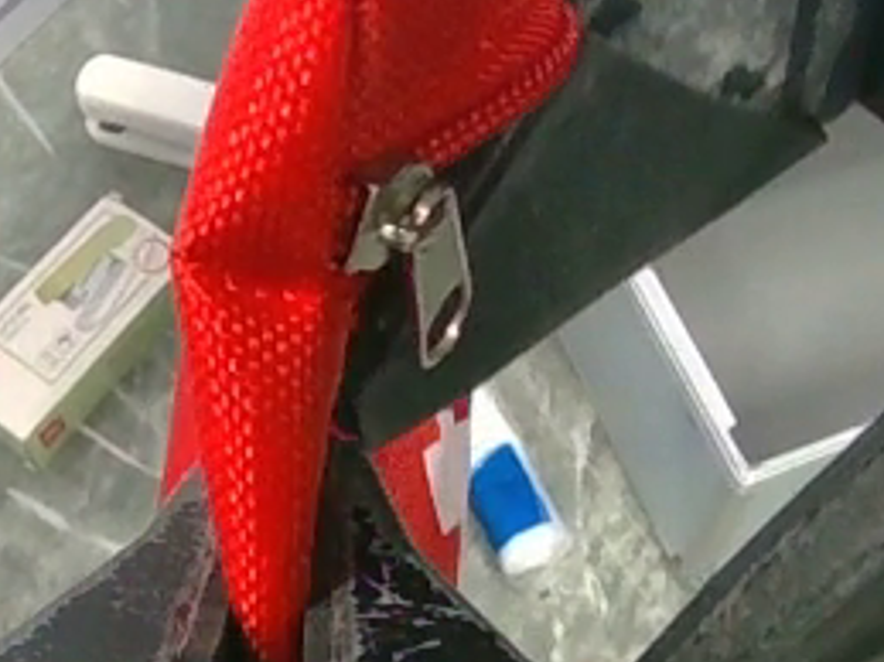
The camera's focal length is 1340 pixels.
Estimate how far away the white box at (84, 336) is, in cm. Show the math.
True span ≈ 5.8 cm
Opposite edges: (23, 281), (121, 370)
Span in pixels = √((121 - 23)² + (370 - 281)²) = 132 px
Distance from the camera = focal length × true span / span in pixels = 1340 × 5.8 / 132 = 58.9 cm
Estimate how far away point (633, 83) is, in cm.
13.0
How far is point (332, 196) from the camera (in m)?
0.10
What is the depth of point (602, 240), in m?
0.14
